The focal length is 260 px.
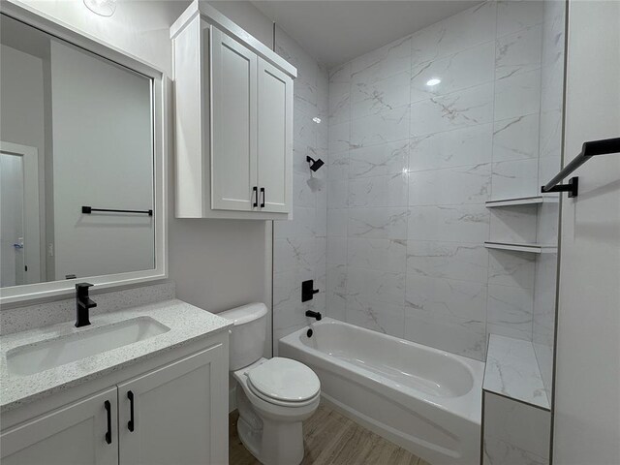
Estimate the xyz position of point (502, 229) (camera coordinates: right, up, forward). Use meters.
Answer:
(1.29, 0.02, 1.78)

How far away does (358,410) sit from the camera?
1788 mm

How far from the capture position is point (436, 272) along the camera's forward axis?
6.73 ft

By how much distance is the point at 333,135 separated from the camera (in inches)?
103

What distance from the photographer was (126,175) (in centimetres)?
134

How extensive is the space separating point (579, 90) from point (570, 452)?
110cm

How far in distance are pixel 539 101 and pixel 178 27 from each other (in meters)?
2.12

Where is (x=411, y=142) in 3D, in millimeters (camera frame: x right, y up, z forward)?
(826, 731, 2152)

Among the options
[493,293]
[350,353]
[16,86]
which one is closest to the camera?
[16,86]

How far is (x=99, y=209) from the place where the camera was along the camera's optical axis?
126cm

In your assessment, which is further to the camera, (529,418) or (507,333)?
(507,333)

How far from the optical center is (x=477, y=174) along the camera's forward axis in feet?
6.12

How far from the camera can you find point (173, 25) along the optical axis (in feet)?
4.57

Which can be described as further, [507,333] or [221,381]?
[507,333]

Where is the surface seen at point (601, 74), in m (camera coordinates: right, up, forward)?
(0.74, 0.40, 0.67)

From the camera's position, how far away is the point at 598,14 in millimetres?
682

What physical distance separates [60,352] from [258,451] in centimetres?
118

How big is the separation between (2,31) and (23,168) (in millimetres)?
501

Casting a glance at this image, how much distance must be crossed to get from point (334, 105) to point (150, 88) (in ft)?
5.62

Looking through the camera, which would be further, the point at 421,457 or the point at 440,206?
the point at 440,206

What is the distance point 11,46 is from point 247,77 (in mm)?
929

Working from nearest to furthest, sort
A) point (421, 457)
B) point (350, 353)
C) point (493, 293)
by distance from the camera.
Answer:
point (421, 457) → point (493, 293) → point (350, 353)

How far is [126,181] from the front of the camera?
1344 mm
